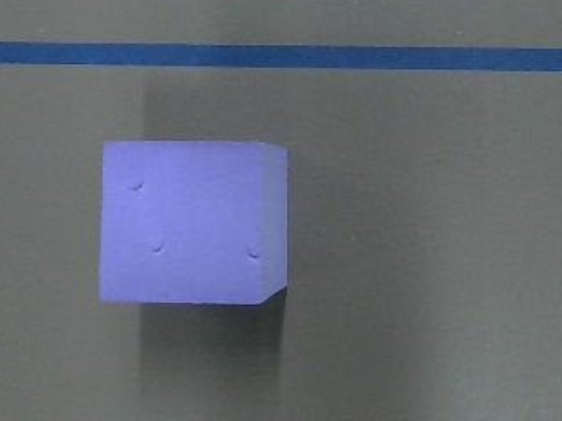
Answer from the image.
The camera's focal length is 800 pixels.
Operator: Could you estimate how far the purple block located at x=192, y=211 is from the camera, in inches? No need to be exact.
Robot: 12 inches
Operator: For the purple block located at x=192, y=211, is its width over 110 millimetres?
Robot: no
